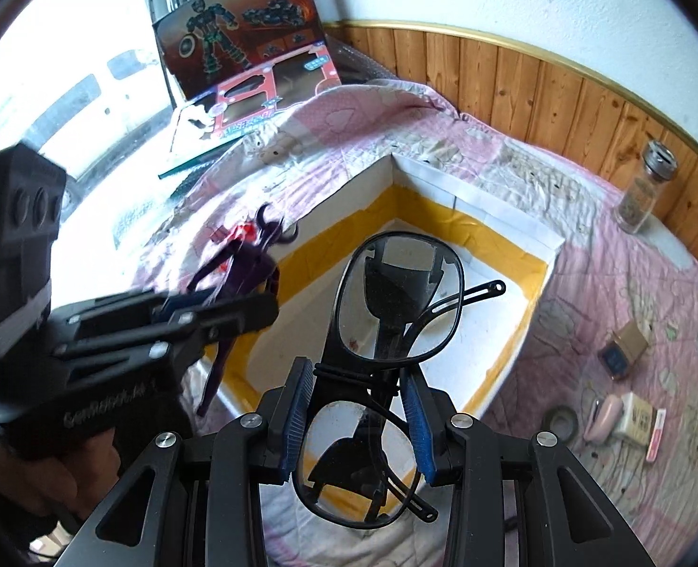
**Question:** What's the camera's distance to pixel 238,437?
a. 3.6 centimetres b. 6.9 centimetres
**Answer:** b.

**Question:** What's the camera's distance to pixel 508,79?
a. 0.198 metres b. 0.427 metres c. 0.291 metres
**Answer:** b.

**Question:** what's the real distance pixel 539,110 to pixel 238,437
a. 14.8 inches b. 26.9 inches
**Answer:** b.

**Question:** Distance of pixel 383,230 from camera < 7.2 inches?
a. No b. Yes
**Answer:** a.

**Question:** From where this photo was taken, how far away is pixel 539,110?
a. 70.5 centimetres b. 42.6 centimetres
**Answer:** b.

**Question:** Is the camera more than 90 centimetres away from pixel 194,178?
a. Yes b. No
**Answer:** b.

